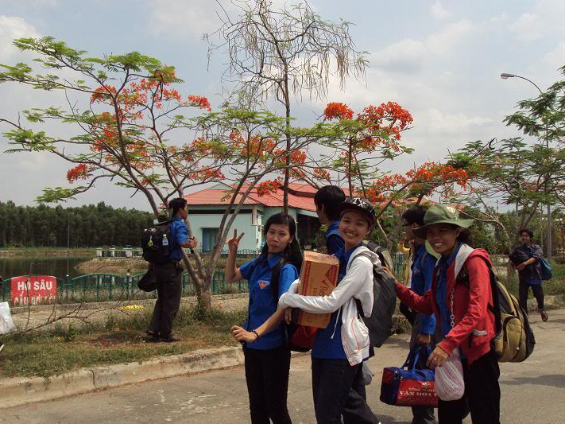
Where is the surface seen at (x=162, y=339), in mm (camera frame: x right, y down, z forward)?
(-1490, 1579, 7003)

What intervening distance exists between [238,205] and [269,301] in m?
5.00

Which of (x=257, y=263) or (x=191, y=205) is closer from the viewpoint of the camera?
(x=257, y=263)

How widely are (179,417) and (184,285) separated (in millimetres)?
9313

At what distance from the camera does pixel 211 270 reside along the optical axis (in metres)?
8.16

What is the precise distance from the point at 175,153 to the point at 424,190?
170 inches

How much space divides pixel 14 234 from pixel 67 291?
6207cm

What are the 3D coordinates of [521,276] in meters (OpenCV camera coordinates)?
(4.12, 1.11, 9.72)

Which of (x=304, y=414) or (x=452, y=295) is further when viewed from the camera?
(x=304, y=414)

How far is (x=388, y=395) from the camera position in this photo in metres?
3.52

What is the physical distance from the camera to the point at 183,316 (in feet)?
26.4

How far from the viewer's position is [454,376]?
3049mm

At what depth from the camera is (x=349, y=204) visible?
10.6 ft

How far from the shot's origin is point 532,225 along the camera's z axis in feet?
112

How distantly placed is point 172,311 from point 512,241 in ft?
44.0

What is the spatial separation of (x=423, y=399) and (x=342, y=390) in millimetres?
764

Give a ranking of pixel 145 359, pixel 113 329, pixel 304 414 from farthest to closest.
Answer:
pixel 113 329
pixel 145 359
pixel 304 414

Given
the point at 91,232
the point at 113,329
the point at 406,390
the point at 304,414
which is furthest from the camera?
the point at 91,232

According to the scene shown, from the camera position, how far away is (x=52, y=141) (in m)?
7.03

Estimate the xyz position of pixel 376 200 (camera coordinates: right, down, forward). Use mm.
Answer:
(1707, -203, 10267)

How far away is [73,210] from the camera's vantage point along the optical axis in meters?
72.1

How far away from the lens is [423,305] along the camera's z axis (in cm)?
362

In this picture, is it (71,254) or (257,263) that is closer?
(257,263)
